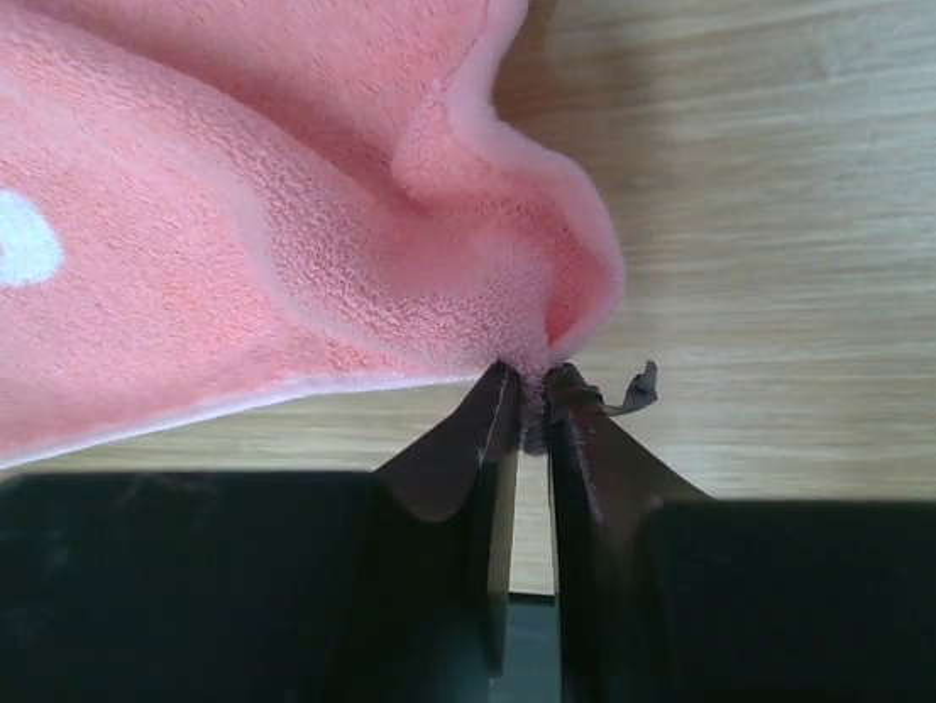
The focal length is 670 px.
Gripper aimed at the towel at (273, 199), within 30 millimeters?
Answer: No.
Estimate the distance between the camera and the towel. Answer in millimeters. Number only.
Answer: 160
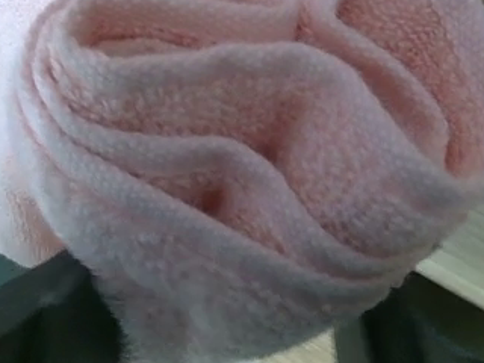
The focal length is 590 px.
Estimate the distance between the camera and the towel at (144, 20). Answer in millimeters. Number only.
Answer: 92
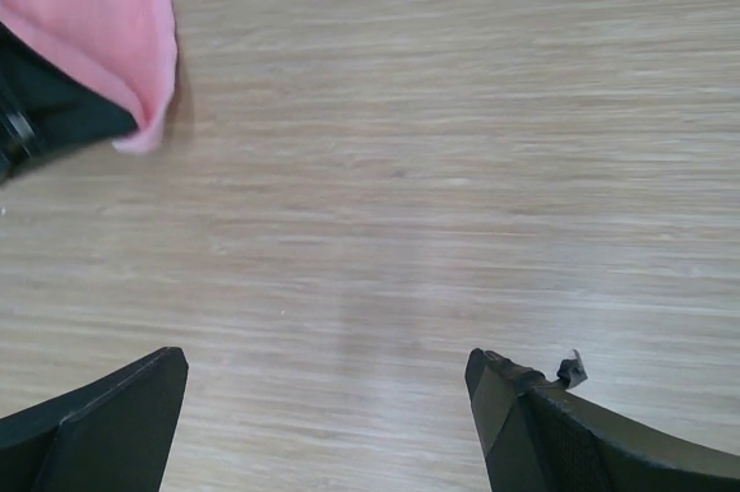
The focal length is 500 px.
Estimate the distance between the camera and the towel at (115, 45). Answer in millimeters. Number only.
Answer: 379
